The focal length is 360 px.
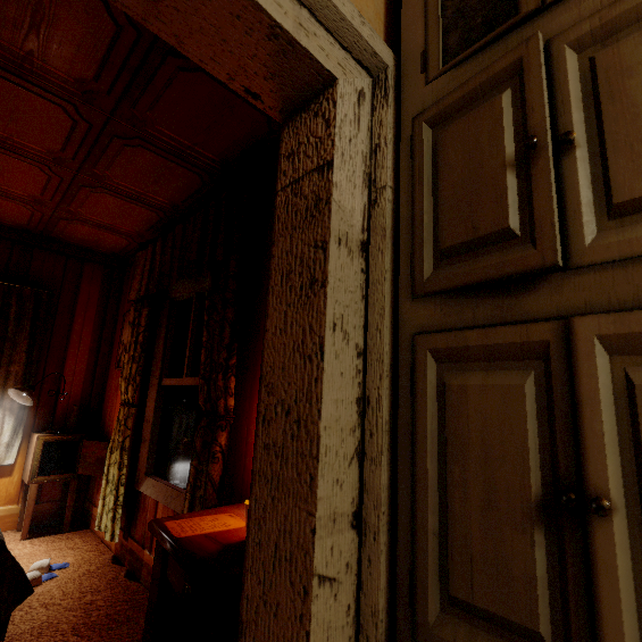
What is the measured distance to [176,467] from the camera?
2.66 meters

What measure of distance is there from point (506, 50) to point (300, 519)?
107 centimetres

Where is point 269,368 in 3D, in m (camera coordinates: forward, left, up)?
(0.88, 0.12, -0.12)

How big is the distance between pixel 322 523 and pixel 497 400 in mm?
403

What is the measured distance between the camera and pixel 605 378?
1.77 feet

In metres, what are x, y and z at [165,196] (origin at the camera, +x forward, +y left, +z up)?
(3.02, 1.27, 1.02)

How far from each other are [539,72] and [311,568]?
1023 millimetres

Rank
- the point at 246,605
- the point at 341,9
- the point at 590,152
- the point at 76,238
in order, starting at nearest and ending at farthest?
the point at 590,152, the point at 246,605, the point at 341,9, the point at 76,238

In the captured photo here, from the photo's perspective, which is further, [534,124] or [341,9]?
[341,9]

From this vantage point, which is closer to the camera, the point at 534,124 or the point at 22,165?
the point at 534,124

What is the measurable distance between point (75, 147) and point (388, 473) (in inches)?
113

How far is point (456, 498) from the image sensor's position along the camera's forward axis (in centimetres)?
67

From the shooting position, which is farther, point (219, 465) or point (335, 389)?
point (219, 465)

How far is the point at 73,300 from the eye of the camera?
162 inches

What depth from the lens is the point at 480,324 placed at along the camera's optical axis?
709 millimetres

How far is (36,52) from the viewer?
71.3 inches

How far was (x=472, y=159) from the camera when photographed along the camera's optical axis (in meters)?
0.76

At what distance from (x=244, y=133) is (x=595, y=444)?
7.71ft

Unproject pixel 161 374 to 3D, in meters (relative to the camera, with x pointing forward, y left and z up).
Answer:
(3.07, 1.33, -0.45)

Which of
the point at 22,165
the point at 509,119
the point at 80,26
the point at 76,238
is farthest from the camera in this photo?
the point at 76,238

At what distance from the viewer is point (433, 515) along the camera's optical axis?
701 millimetres

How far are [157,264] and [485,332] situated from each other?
2896mm

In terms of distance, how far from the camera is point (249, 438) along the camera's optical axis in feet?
6.64
